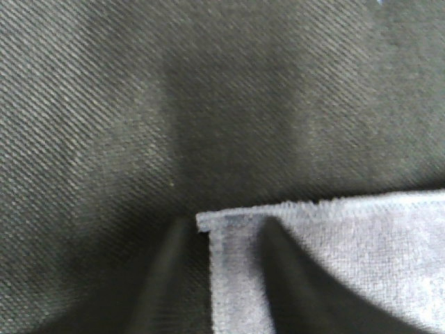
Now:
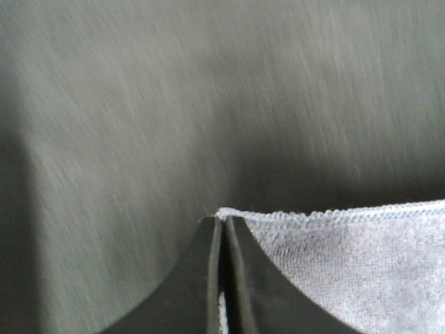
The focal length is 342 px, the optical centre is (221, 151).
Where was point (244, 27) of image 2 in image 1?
out of view
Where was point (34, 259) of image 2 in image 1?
out of view
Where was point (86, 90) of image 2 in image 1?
out of view
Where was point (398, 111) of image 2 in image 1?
out of view
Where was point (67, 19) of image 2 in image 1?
out of view
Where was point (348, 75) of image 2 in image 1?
out of view
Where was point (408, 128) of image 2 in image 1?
out of view
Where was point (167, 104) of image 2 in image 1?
out of view
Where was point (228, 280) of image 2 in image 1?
on the gripper
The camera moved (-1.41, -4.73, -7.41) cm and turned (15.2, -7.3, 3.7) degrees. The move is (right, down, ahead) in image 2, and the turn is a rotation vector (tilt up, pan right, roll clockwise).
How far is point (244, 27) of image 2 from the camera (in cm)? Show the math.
In image 1: out of view, so can't triangulate
Depth ≈ 22.7 cm
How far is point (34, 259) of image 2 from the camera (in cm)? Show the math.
In image 1: out of view, so can't triangulate
Depth ≈ 19.5 cm
